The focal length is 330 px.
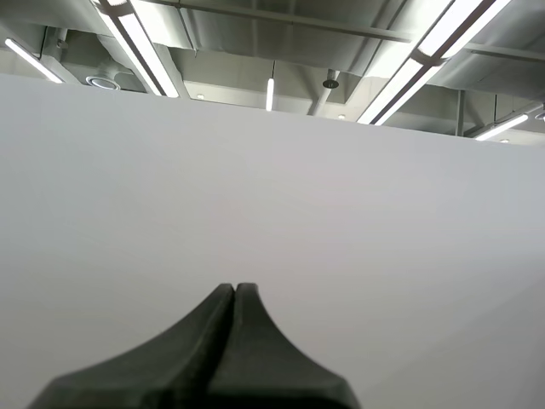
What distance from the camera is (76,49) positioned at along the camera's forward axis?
121.59 inches

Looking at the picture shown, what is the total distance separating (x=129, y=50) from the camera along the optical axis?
228.0cm

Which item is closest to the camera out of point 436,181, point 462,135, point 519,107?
point 436,181

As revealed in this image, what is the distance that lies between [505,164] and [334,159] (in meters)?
0.242

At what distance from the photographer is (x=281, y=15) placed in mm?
1986

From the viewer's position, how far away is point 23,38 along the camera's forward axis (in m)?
2.981

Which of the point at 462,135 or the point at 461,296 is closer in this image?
the point at 461,296

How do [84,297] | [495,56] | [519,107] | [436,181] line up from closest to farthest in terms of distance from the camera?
[84,297]
[436,181]
[495,56]
[519,107]

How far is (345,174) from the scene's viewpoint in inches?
17.18

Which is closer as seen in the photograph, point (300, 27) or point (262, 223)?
point (262, 223)

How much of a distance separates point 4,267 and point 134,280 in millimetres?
161

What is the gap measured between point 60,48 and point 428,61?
281.8cm

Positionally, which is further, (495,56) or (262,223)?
(495,56)

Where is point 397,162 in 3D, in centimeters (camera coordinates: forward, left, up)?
(44.3, -16.5, 6.1)

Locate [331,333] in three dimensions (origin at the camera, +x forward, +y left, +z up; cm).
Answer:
(41.5, -7.2, -15.9)

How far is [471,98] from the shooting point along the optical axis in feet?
12.533

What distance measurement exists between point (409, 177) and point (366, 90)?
3.483 meters

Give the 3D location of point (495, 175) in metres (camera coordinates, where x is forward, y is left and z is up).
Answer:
(0.451, -0.304, 0.044)

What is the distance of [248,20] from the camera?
2.066 m

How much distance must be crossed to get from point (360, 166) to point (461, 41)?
1.736 m

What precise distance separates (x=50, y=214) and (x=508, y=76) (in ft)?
8.923

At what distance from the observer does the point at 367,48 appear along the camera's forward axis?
217.2 cm

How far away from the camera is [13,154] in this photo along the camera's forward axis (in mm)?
419
